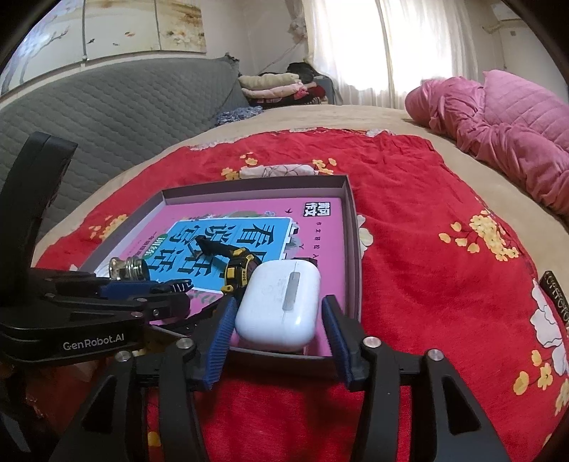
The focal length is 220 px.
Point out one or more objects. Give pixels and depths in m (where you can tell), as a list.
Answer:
- grey padded headboard (107, 117)
- pink quilt (504, 135)
- red cloth (426, 248): 0.179 m

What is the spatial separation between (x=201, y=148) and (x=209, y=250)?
1.897 feet

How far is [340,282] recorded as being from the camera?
16.7cm

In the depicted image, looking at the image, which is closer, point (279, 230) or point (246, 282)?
point (246, 282)

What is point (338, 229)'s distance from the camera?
0.221 metres

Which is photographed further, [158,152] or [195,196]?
[158,152]

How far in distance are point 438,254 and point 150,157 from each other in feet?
3.546

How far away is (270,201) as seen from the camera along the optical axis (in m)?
0.290

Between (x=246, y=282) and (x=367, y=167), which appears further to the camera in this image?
(x=367, y=167)

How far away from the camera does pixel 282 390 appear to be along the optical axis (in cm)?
11.5

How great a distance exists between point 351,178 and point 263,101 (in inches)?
67.83

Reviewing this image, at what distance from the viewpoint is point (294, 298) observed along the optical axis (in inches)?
4.30

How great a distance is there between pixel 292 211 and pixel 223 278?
11.9 cm

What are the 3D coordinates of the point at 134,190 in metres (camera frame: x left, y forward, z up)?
(0.368, 0.453, 0.134)

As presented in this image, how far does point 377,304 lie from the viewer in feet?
0.489

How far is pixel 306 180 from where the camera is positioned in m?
0.276

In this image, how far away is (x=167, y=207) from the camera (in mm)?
334

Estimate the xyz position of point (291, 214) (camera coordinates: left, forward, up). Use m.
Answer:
(-0.013, 0.259, 0.035)
